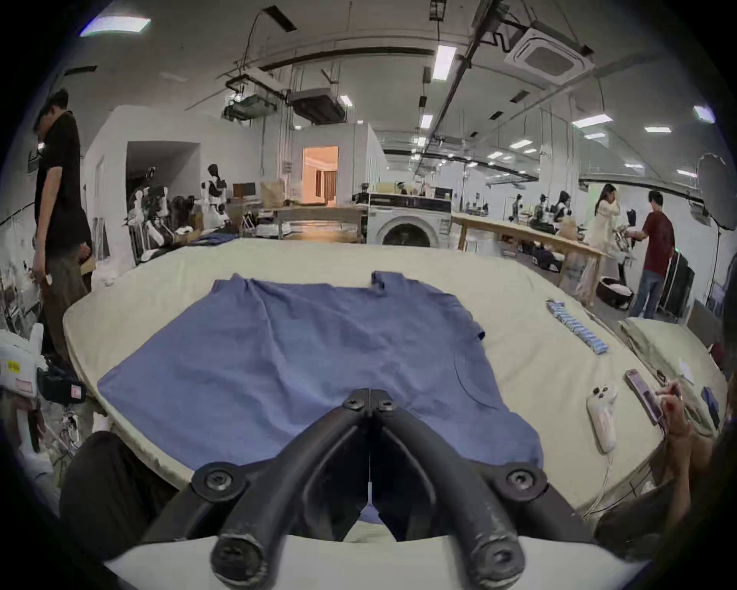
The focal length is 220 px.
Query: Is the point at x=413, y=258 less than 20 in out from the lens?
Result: Nope
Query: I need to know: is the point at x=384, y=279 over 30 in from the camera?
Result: Nope
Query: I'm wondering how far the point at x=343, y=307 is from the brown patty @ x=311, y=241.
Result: This photo doesn't show any brown patty.
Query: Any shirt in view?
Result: Yep
